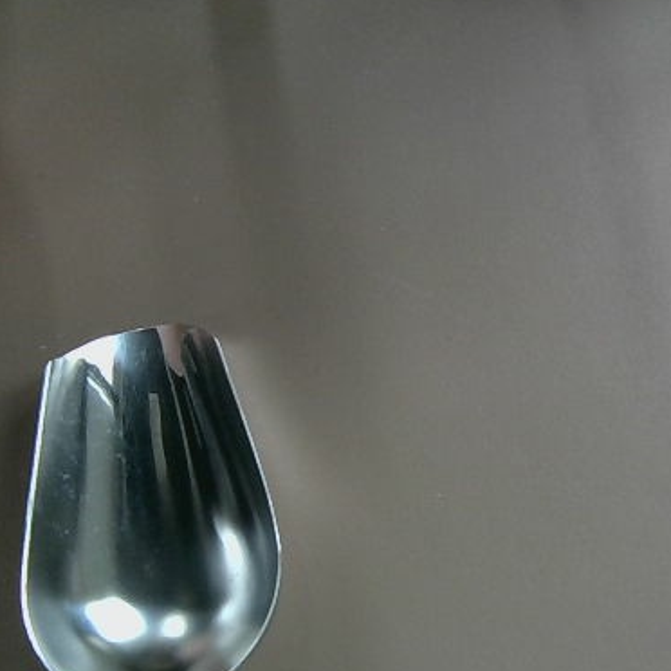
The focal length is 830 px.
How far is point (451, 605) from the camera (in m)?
0.353
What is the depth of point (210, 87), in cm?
36.1
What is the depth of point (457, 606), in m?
0.353
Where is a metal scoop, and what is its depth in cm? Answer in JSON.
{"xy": [150, 576], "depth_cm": 32.7}
